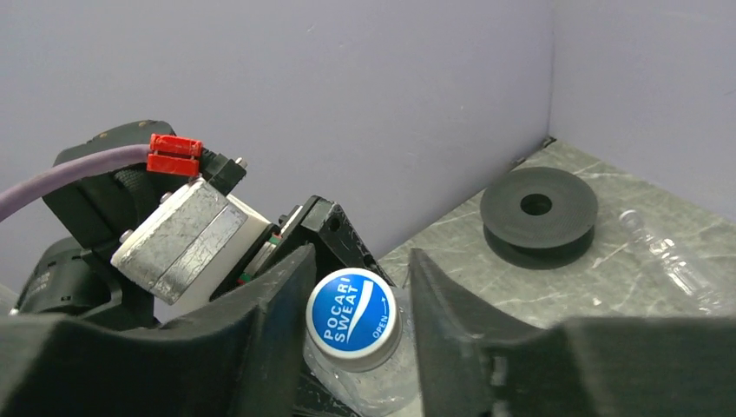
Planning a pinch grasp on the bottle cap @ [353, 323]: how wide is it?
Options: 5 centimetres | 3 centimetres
3 centimetres
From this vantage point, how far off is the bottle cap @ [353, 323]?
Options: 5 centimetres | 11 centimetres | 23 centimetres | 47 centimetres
11 centimetres
